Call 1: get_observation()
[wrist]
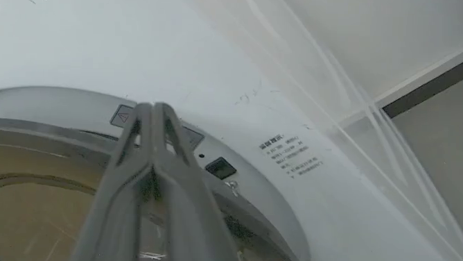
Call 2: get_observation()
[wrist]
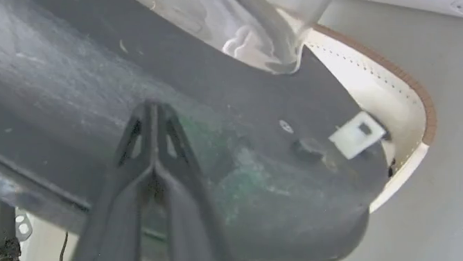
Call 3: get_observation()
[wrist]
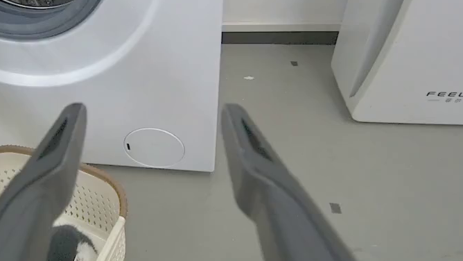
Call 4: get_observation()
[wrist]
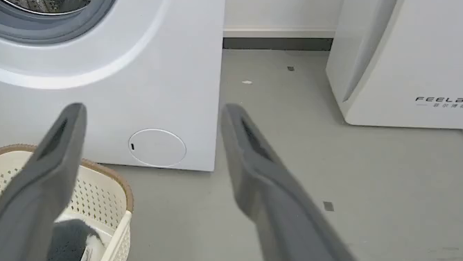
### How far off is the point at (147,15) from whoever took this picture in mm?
I'd say 484mm.

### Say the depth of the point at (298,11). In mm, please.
The camera is 1035mm from the point at (298,11).

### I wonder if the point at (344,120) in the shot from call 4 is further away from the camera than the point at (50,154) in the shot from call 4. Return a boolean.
true

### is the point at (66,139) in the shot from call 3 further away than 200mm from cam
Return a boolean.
false

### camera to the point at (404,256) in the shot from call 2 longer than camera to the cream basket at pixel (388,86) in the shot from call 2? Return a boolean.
true

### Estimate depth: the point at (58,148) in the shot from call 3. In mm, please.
Estimated at 84mm.

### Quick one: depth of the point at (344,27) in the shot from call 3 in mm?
About 853mm.

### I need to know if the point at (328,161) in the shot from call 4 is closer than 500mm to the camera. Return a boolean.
false

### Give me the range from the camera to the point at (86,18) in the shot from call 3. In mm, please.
I'd estimate 457mm.

